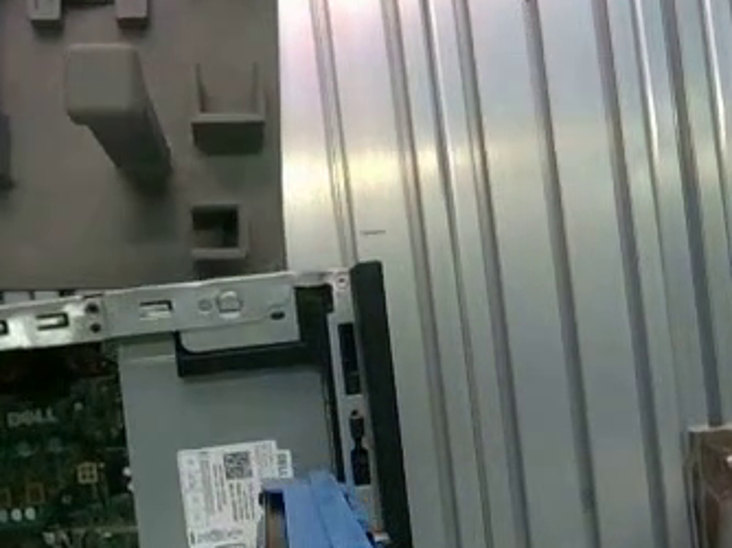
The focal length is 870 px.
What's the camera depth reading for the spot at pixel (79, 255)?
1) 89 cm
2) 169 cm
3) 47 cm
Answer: 3
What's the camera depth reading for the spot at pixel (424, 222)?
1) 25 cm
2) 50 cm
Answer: 2
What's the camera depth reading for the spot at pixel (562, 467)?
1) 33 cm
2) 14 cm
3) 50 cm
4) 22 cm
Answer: 3
